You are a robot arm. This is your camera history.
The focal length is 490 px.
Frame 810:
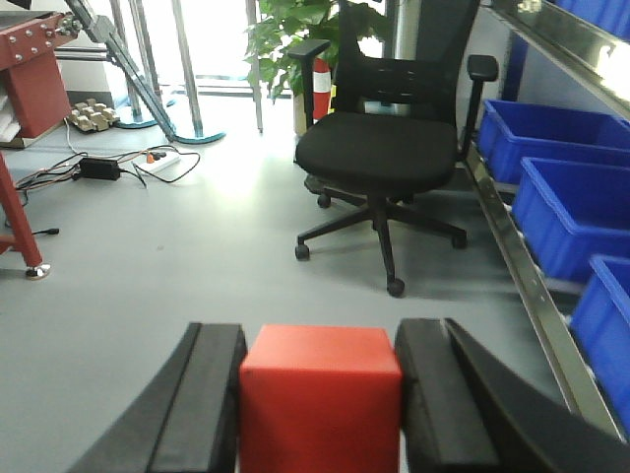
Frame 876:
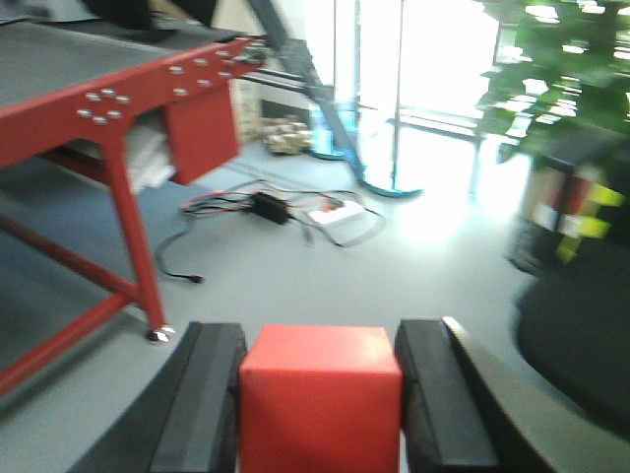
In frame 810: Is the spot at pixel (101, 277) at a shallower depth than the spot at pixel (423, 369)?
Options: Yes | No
No
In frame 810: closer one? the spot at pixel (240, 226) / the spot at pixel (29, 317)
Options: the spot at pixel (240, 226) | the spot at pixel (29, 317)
the spot at pixel (29, 317)
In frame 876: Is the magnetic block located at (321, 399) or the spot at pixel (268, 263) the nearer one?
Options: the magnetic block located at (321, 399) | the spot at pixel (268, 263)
the magnetic block located at (321, 399)
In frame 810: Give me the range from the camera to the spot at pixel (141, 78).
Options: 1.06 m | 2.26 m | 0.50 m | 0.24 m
2.26 m
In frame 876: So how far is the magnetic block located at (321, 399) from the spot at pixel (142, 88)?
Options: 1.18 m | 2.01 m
1.18 m
